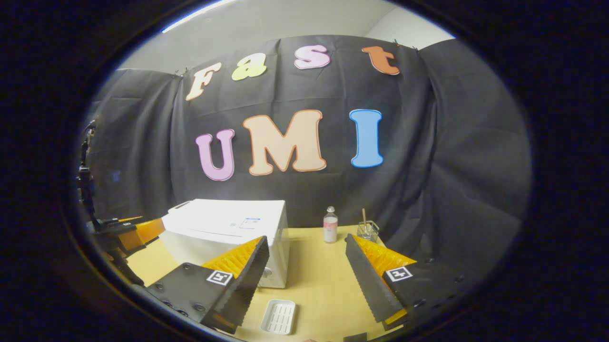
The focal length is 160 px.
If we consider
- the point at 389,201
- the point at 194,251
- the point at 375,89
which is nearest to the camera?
the point at 194,251

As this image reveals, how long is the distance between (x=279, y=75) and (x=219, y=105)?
0.356 meters

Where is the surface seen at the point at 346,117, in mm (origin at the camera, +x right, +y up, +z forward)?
(177, 282, 594)

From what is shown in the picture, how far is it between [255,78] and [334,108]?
44.0 cm

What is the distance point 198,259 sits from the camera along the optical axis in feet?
0.961

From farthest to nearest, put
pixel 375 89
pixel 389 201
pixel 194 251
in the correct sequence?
pixel 389 201
pixel 375 89
pixel 194 251

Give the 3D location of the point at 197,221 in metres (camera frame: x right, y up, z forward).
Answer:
(-0.328, -0.160, 0.356)

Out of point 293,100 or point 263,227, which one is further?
point 293,100

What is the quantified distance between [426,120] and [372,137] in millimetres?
349

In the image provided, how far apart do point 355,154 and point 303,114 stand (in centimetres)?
30.1

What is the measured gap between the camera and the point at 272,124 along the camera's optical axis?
62.7 cm

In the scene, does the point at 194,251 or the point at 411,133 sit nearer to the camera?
the point at 194,251

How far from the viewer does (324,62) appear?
1.768 feet

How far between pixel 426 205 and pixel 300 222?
2.329 ft

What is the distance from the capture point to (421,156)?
0.595 meters

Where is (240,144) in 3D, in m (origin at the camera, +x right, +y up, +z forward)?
(-0.305, 0.163, 0.663)

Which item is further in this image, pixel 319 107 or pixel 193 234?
pixel 319 107

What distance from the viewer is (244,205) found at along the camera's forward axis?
0.485 m

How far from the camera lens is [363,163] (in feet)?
2.105

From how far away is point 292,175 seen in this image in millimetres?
681

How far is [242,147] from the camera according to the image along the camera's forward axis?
0.667 meters

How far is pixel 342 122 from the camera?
1.977ft

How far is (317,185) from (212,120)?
0.662 metres
